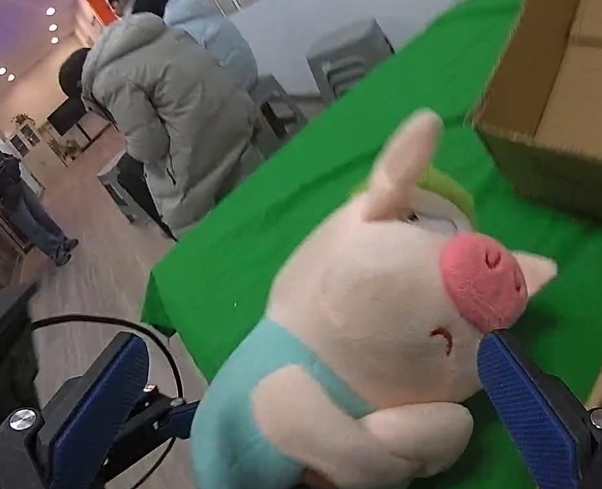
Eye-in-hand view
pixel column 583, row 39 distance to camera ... 27.3 cm
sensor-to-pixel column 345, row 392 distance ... 15.7 cm
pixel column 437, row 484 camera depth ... 19.0 cm
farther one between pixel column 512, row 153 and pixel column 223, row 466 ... Pixel column 512, row 153
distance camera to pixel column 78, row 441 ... 7.4 cm
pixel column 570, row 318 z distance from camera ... 20.9 cm
